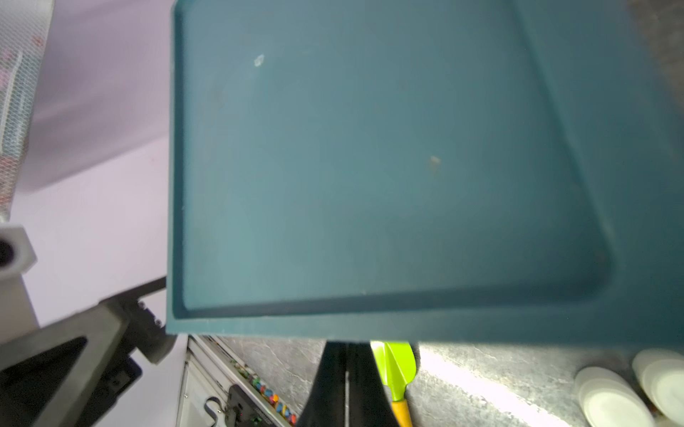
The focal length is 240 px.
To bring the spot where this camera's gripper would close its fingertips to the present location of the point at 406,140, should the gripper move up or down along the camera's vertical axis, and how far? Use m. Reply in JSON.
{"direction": "up", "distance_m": 0.066}

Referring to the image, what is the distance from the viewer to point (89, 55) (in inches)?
16.36

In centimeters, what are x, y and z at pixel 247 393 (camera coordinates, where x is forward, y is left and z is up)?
(42.9, 17.0, -30.8)

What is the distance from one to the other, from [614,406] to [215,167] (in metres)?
0.30

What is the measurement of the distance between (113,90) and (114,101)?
19 millimetres

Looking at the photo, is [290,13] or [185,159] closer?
[290,13]

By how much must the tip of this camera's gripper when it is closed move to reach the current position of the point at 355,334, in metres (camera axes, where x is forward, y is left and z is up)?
(-0.033, -0.003, 0.020)

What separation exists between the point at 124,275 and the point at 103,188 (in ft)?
0.53

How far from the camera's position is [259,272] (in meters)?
0.09

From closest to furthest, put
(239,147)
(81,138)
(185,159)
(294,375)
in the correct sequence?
(239,147) → (185,159) → (294,375) → (81,138)

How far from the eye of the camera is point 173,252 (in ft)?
0.39

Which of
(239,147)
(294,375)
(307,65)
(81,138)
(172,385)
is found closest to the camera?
(307,65)

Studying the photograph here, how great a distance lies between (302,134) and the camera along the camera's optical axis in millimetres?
76

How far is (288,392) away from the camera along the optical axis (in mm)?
374

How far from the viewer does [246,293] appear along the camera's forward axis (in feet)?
0.29

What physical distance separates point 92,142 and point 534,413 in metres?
0.70

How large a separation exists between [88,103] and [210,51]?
48.9 cm

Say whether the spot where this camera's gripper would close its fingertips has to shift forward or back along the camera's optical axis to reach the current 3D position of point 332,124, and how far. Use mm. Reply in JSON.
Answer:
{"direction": "back", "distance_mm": 26}

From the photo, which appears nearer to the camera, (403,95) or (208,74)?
(403,95)

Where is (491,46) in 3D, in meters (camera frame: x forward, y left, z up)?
(0.051, -0.031, 0.032)

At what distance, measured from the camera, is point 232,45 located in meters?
0.11

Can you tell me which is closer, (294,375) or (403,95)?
(403,95)

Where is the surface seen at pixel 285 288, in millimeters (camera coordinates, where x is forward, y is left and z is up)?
(77, 18, -24)

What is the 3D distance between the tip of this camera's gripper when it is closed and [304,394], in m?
0.33

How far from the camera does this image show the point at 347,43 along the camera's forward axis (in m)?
0.07

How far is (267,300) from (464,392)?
10.03 inches

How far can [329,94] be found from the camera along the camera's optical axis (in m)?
0.07
